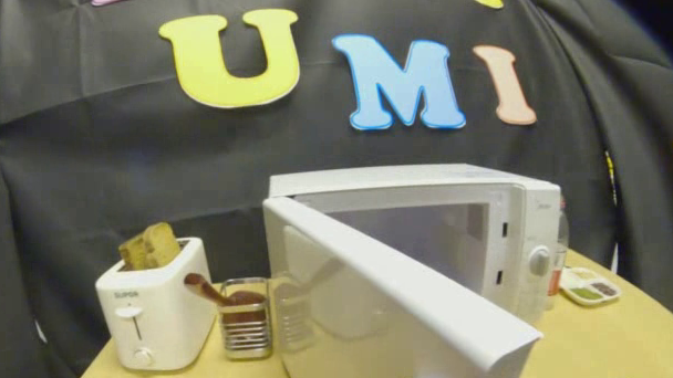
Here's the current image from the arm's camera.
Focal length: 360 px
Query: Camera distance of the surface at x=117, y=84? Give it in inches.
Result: around 28.4 in
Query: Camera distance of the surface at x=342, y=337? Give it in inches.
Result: around 9.0 in
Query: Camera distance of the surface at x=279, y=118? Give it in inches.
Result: around 33.4 in
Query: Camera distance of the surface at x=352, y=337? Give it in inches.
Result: around 8.3 in
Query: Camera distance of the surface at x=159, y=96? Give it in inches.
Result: around 29.7 in
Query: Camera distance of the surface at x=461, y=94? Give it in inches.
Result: around 39.4 in
